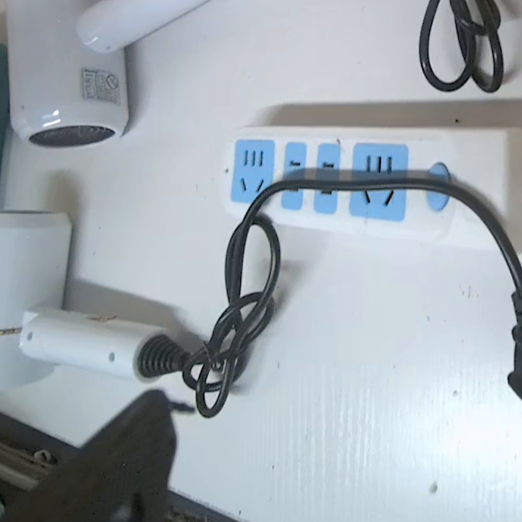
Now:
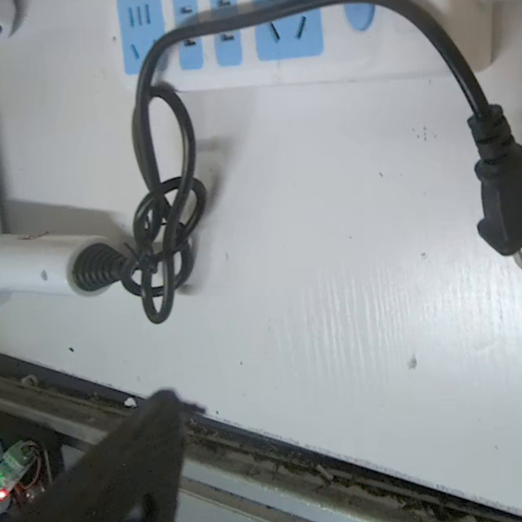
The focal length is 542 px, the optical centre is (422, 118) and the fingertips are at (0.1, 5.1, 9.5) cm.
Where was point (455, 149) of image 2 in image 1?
[491, 308]
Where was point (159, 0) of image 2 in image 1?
[274, 151]
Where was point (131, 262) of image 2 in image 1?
[194, 357]
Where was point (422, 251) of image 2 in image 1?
[454, 389]
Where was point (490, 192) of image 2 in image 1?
out of view
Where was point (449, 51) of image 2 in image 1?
[504, 242]
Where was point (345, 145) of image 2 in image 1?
[401, 288]
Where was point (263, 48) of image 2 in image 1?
[355, 207]
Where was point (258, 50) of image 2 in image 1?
[350, 207]
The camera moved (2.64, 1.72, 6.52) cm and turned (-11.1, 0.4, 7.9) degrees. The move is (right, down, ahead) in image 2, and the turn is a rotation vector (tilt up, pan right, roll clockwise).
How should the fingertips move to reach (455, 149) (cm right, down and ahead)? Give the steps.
Same point in image 1: (491, 308)
Lens distortion: small
Without the rotation = (491, 308) rotated by (11.1, -0.4, -7.9) degrees = (501, 186)
Disparity in x = 501 − 455 = 46 px
Pixels from centre = 501 − 422 = 79 px
Depth = (focal length × move right − pixels from centre × move ahead) ÷ disparity = (542 × 2.64 − 79 × 6.52) ÷ 46 = (1430.88 − 515.08) ÷ 46 = 915.8 ÷ 46 = 19.9 cm
Right of the camera = (x − centre x) × depth ÷ focal length = (455 − 422) × 19.9 ÷ 542 = 1.2 cm
Down from the camera = (y − centre y) × depth ÷ focal length = (149 − 118) × 19.9 ÷ 542 = 1.1 cm
Offset = (right, down, depth) − fingertips = (1.2, 1.1, 19.9) − (0.1, 5.1, 9.5) = (1.1, -4.0, 10.4) cm
Is that point where the fingertips would close? no
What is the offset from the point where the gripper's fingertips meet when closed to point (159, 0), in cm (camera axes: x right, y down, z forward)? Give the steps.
Same point in image 1: (274, 151)
Lens distortion: small
Without the rotation = (274, 151) rotated by (11.1, -0.4, -7.9) degrees = (268, 66)
Disparity in x = 268 − 159 = 109 px
Pixels from centre = 268 − 422 = -154 px
Depth = (focal length × move right − pixels from centre × move ahead) ÷ disparity = (542 × 2.64 − (-154) × 6.52) ÷ 109 = (1430.88 − (-1004.08)) ÷ 109 = 2434.96 ÷ 109 = 22.3 cm
Right of the camera ≈ -10.9 cm
Down from the camera ≈ -4.5 cm
Offset = (right, down, depth) − fingertips = (-10.9, -4.5, 22.3) − (0.1, 5.1, 9.5) = (-11.0, -9.6, 12.8) cm
Is that point where the fingertips would close? no
